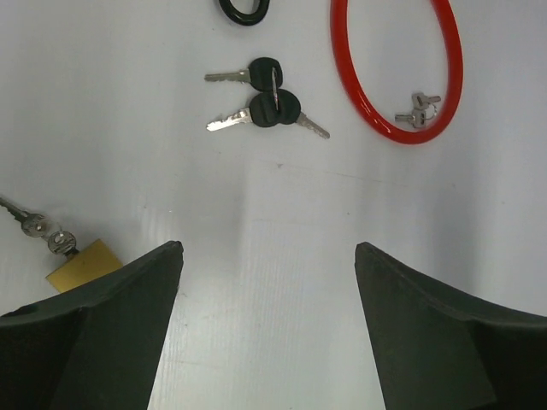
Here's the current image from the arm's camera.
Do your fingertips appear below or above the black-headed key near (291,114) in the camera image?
below
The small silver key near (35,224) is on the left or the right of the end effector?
left
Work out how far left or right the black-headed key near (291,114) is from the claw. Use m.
right: 0.017 meters
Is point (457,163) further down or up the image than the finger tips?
up
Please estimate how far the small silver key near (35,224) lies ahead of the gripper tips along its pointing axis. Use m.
0.040 meters
